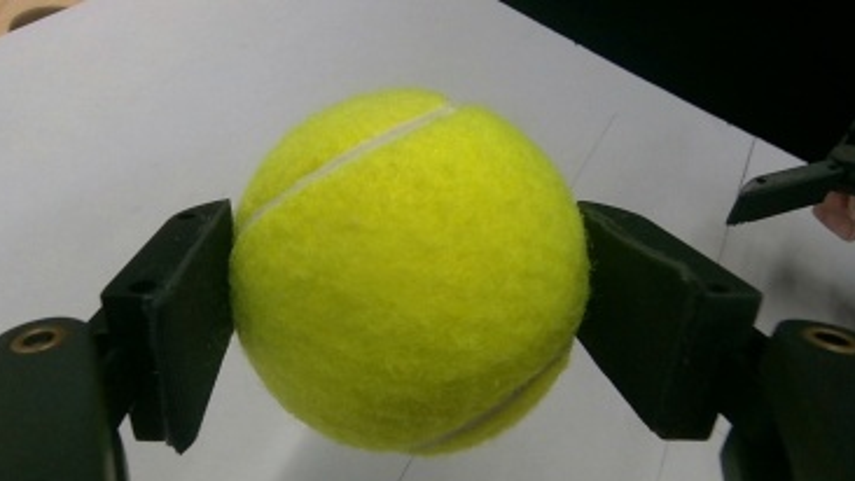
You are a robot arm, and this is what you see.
Find the distance between the fuzzy yellow tennis ball and the camera. (in inches) No need to be exact.

3 inches.

